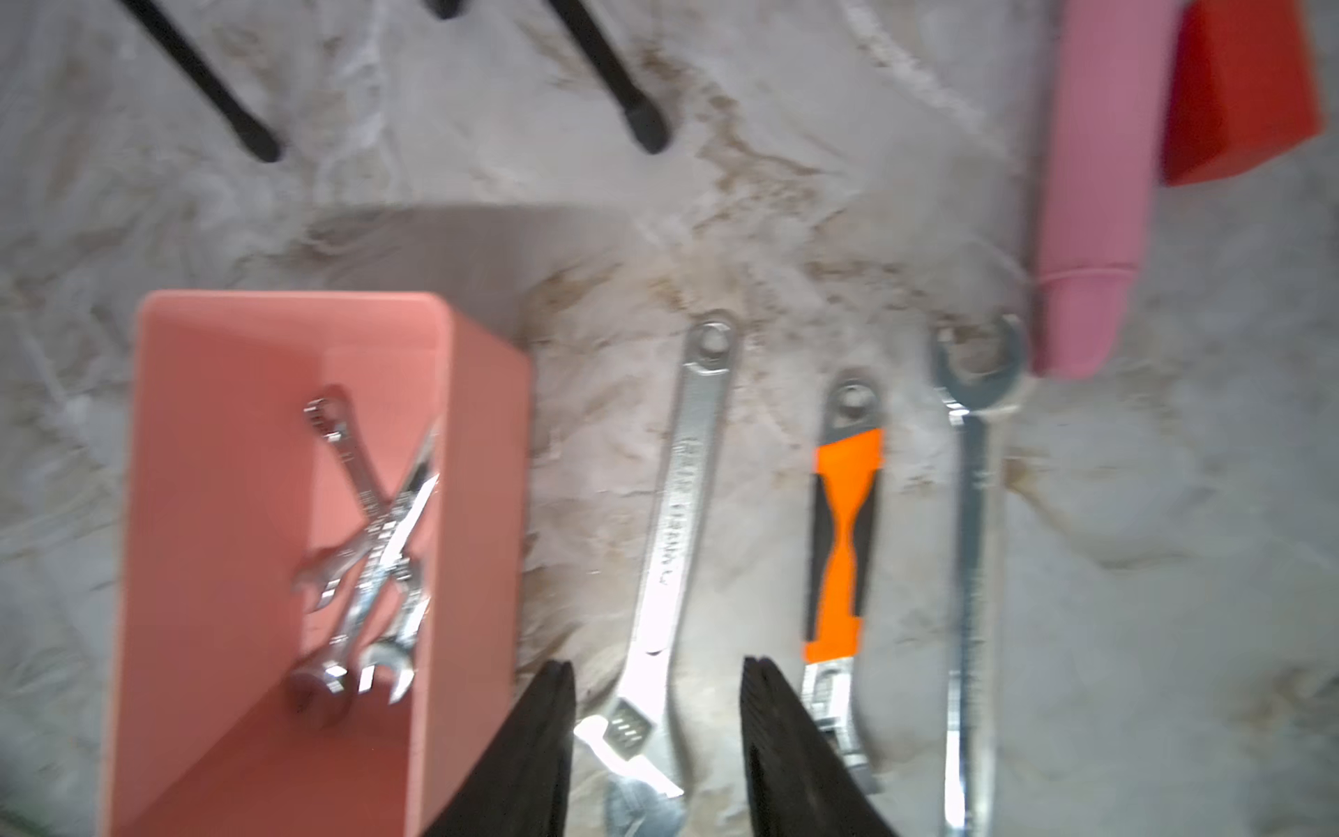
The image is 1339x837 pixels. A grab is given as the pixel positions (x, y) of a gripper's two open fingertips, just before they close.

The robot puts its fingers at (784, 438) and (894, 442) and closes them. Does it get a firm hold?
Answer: No

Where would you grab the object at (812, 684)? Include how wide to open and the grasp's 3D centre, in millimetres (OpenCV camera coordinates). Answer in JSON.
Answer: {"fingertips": [[781, 575], [893, 584]], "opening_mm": 49, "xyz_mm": [82, 71, 219]}

